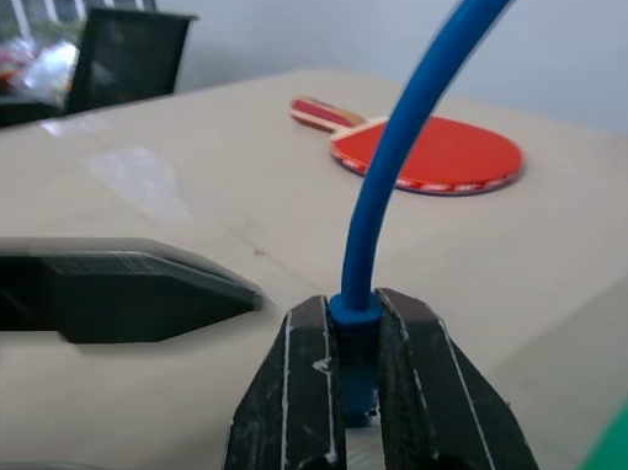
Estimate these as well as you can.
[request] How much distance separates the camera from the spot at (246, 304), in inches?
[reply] 4.5 in.
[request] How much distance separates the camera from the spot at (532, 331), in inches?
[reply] 8.4 in.
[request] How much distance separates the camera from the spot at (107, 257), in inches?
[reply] 4.4 in.
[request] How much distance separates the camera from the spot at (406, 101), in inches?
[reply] 2.8 in.
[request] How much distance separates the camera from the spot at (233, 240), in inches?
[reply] 11.5 in.
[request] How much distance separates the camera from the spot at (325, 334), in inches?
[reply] 3.0 in.
